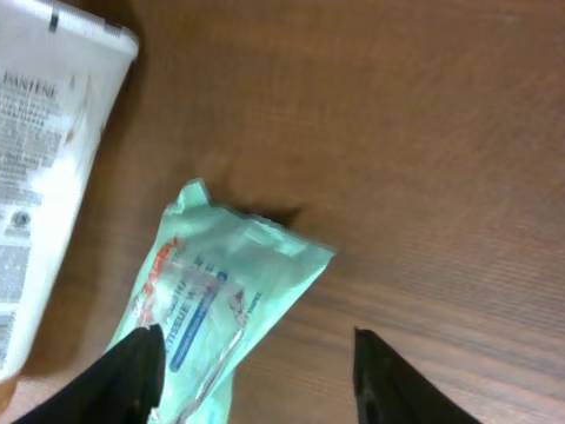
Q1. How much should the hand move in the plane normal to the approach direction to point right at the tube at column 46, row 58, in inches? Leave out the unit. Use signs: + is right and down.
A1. [-3.7, -2.5]

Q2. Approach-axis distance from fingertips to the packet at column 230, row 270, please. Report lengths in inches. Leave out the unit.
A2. 2.5

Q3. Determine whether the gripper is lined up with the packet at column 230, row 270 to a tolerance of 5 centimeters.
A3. yep

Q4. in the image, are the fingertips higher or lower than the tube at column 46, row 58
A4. lower

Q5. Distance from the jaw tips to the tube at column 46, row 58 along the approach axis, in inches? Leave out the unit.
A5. 4.6

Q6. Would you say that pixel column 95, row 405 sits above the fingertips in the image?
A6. nope

